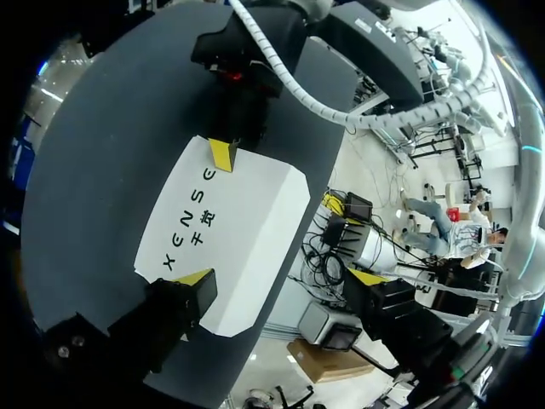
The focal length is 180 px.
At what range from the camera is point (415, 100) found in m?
0.65

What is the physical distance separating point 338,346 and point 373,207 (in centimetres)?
113.7

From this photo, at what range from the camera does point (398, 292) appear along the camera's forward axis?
0.07 m

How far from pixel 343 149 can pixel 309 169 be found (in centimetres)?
117.8

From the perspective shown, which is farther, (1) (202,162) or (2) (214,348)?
(2) (214,348)

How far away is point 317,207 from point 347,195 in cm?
104.1

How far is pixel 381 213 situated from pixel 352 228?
611mm

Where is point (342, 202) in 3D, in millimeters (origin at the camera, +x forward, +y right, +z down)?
(1229, 445, -59)

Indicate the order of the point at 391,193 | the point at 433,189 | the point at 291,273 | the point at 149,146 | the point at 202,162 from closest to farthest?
1. the point at 202,162
2. the point at 149,146
3. the point at 291,273
4. the point at 391,193
5. the point at 433,189

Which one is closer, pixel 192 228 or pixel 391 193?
pixel 192 228

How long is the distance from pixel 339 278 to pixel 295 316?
1.273ft

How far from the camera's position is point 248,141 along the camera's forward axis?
0.27 meters

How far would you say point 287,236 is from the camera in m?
0.18

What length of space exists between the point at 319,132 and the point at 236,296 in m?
0.31

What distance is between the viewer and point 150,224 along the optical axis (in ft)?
0.58

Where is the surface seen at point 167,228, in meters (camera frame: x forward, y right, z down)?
(0.173, -0.128, 0.020)

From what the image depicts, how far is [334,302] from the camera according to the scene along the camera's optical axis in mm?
1027

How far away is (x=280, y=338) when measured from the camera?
40.51 inches

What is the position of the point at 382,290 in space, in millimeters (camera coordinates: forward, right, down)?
(73, 51, 40)

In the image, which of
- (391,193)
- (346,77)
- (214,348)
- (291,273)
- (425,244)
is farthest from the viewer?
(391,193)

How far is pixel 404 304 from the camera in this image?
0.07m

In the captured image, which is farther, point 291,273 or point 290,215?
point 291,273

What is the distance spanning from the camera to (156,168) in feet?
0.72
